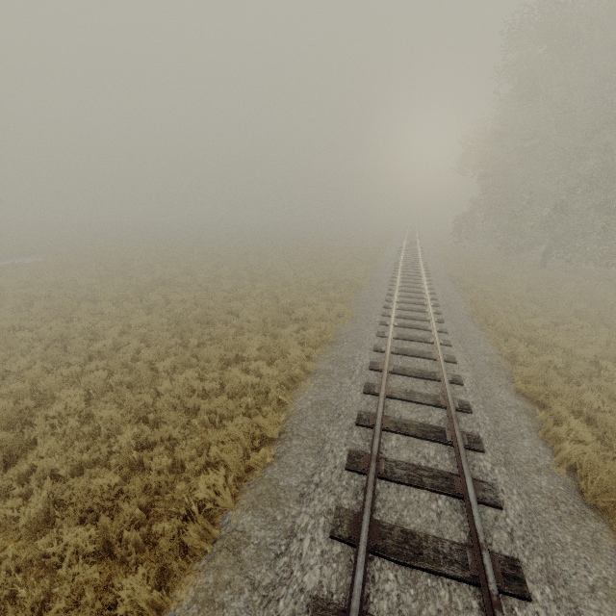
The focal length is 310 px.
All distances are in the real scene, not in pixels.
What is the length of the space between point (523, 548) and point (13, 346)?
1439cm

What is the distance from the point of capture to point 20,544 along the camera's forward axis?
15.3 ft

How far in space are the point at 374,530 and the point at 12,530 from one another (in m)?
5.86

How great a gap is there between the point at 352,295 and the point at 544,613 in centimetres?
1379

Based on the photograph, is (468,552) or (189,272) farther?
(189,272)

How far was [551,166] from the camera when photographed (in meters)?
21.5

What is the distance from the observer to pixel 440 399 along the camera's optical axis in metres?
7.43

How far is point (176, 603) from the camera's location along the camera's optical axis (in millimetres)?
3949

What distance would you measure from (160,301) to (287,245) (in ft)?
70.4

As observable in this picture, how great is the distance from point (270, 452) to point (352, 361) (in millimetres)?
4392

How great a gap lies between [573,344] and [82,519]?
50.9ft

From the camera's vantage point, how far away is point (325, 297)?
661 inches

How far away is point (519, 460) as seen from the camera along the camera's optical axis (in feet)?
19.6

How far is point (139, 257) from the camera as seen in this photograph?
25.3m

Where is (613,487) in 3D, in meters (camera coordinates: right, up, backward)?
(4.99, -2.93, -5.03)

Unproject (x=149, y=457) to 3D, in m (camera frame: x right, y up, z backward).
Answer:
(-3.25, -3.07, -6.31)

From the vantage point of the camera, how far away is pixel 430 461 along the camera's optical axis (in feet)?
18.8

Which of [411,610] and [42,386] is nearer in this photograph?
[411,610]

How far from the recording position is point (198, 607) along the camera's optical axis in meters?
3.74

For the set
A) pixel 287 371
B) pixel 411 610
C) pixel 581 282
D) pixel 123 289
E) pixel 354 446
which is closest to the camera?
pixel 411 610

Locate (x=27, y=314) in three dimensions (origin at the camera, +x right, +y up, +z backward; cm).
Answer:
(-1206, -27, -1323)

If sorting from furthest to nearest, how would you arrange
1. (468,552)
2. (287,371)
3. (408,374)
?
(287,371)
(408,374)
(468,552)
